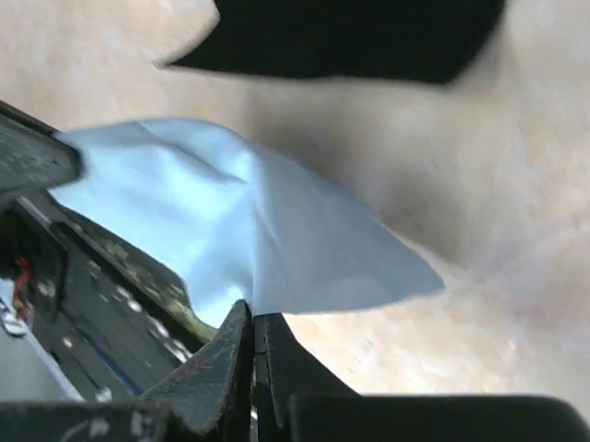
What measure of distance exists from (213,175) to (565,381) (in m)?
0.14

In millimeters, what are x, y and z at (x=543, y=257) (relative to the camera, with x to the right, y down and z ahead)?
(89, 13, 179)

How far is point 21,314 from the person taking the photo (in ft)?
1.51

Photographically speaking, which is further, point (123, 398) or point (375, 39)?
point (123, 398)

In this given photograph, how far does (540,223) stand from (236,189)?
10.9 centimetres

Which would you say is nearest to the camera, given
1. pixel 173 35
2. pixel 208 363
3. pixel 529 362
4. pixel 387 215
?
pixel 208 363

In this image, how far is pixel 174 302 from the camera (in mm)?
342

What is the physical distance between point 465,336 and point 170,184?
128mm

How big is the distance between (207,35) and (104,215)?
5.46 inches

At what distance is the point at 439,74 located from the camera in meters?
0.17

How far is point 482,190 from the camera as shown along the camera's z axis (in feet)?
0.63

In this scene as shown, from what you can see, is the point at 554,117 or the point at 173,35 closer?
the point at 554,117

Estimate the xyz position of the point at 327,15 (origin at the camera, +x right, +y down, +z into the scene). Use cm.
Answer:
(1.4, -9.1, 22.2)

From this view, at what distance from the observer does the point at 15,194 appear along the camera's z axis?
0.18m

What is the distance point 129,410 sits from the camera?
32 mm

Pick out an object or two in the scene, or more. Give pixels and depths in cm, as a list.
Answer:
- cloth (233, 223): 15.6 cm

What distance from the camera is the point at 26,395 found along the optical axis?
465 mm

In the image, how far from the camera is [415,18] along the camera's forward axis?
0.645 ft
